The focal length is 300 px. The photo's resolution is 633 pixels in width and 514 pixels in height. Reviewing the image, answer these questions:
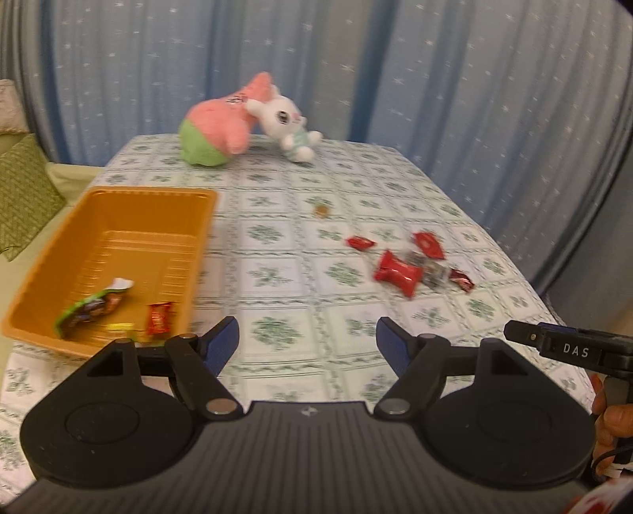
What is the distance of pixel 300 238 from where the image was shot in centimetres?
45.4

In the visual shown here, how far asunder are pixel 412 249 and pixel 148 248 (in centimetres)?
41.8

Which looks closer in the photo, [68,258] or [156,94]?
[68,258]

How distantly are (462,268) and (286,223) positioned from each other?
309 millimetres

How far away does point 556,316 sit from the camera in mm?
964

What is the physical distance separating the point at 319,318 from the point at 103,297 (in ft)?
0.835

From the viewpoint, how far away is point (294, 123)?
609 millimetres

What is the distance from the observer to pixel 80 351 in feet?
0.598

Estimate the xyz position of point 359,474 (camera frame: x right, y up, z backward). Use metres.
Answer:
(0.009, -0.040, -0.041)

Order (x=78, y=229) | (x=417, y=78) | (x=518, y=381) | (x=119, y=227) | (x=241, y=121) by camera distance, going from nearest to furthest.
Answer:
(x=518, y=381) → (x=78, y=229) → (x=119, y=227) → (x=241, y=121) → (x=417, y=78)

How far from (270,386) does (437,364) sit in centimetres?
22.8

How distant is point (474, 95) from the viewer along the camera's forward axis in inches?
30.47

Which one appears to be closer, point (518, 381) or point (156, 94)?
point (518, 381)

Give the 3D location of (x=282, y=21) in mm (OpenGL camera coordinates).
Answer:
(-76, 684, -687)

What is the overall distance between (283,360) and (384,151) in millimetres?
739

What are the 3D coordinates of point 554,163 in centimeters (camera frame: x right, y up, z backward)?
(104.0, 36.4, -88.2)

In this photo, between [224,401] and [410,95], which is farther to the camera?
[410,95]

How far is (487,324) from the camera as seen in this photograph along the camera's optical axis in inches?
14.38

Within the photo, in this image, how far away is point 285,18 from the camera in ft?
2.234

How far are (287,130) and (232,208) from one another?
23.6 cm

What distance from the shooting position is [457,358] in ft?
0.273

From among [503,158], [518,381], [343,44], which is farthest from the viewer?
[503,158]

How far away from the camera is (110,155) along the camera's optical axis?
3.288ft
